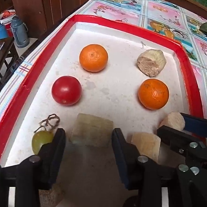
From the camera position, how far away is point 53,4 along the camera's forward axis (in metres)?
1.030

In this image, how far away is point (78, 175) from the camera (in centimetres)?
11.6

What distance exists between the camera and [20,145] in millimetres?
120

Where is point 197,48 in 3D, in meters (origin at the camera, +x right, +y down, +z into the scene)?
(0.231, -0.125, 0.265)

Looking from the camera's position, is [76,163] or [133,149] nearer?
[133,149]

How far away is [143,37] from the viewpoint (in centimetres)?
21.5

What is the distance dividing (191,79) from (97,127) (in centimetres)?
15.1

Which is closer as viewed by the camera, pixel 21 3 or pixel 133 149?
pixel 133 149

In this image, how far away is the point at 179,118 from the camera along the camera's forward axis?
13.0 centimetres

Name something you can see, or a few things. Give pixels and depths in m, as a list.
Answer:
- chunk (91, 130): 0.110 m
- red-rimmed white tray (17, 96): 0.120 m
- tomato (66, 90): 0.132 m

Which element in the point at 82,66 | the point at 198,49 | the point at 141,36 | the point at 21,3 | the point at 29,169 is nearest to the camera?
the point at 29,169

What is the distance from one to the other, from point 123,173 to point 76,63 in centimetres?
15.0

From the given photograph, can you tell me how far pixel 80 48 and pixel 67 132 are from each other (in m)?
0.129

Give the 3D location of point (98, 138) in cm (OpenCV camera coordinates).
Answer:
(-0.4, 2.8, 11.1)

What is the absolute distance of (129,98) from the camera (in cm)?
16.4

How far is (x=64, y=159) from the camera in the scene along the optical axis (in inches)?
4.77

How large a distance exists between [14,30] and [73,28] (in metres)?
1.325

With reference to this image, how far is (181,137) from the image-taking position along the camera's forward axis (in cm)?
10.6
